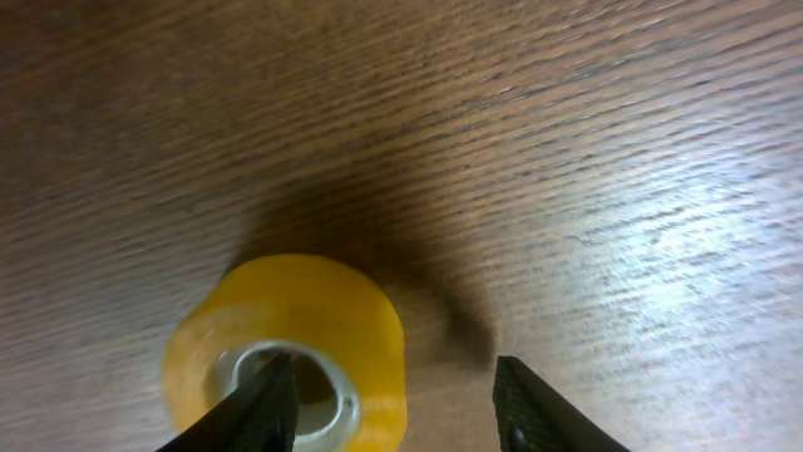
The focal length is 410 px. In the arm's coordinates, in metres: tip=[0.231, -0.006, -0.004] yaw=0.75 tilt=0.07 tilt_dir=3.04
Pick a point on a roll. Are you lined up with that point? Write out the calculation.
Roll: pixel (301, 345)
Spot straight below the gripper: (397, 374)
Error right in the picture ~ -0.018 m
Error up in the picture ~ 0.016 m
Picture right, in the arm's axes = (cos(yaw), sin(yaw)) = (cos(0.75), sin(0.75)) = (0.732, 0.682)
Picture up, in the arm's axes = (-sin(yaw), cos(yaw)) = (-0.682, 0.732)
Move = error right * picture right + error up * picture up = -0.018 * (0.732, 0.682) + 0.016 * (-0.682, 0.732) = (-0.024, -0.001) m
New position = tip + move = (0.231, -0.006) + (-0.024, -0.001) = (0.207, -0.007) m
Distance to move = sqrt((-0.024)**2 + (-0.001)**2) = 0.024 m
Lined up (within 0.02 m)? 0.024 >= 0.02, so no
